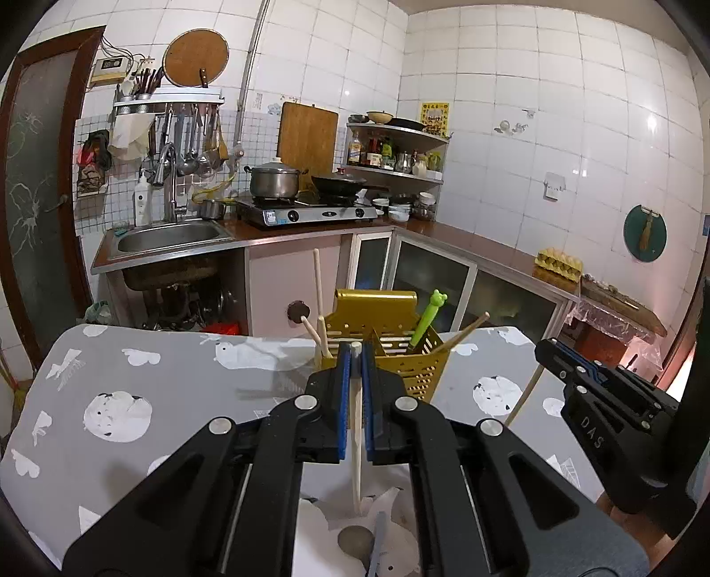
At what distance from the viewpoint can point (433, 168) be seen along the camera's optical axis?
1851 mm

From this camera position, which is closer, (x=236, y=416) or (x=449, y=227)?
(x=236, y=416)

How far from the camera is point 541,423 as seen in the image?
340 millimetres

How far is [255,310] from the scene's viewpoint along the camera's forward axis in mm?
1196

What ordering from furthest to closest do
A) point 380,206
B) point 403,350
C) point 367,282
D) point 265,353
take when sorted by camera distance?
point 380,206
point 367,282
point 265,353
point 403,350

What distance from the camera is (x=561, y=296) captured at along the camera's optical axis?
38.69 inches

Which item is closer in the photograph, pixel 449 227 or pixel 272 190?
pixel 272 190

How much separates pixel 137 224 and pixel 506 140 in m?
2.25

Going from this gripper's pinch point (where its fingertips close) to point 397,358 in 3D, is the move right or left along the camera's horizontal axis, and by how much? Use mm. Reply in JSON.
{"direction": "right", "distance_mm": 47}

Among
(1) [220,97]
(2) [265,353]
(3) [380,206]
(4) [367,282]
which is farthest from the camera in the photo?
(3) [380,206]

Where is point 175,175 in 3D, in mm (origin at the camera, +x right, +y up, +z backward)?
(-866, 522, -1048)

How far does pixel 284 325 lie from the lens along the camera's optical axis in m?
1.37

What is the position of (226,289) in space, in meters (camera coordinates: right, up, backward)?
(-0.627, -0.030, -1.240)

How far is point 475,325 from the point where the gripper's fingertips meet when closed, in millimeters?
191

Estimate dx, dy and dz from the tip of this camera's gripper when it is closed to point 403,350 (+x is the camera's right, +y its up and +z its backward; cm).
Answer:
(6.9, -6.2, -25.0)

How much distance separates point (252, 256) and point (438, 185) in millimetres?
1505

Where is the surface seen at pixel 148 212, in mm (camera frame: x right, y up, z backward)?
(-1036, 352, -1058)

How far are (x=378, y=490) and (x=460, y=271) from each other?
1.27 m

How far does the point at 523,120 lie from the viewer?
1332 millimetres

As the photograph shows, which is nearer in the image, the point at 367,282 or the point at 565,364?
the point at 565,364

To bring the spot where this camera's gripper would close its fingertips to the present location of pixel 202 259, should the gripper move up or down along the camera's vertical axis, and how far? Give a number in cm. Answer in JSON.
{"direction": "up", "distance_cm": 12.9}

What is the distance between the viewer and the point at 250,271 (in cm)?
110.0

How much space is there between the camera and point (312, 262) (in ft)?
4.44

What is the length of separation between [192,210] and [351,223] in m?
0.86

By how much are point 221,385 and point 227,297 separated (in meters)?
1.00

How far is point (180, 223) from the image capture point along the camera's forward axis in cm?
111.4

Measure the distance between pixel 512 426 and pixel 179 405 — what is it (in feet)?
1.64
